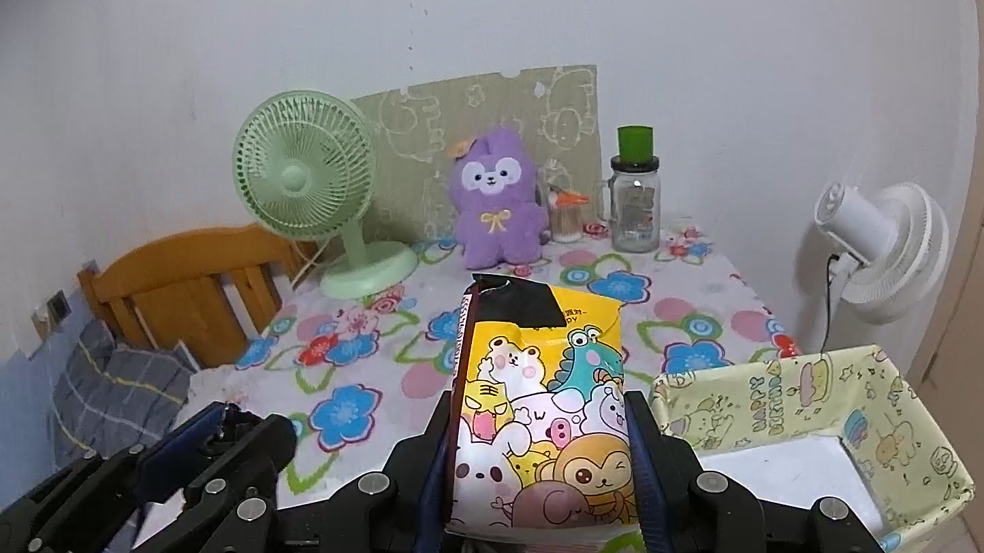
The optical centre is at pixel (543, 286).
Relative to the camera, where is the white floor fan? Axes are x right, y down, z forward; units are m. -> 0.635, -0.107, 0.551
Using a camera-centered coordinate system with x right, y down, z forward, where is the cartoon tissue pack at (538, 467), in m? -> -0.001, 0.040, 0.092
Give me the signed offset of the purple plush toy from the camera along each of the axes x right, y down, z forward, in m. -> -0.058, -0.113, 0.602
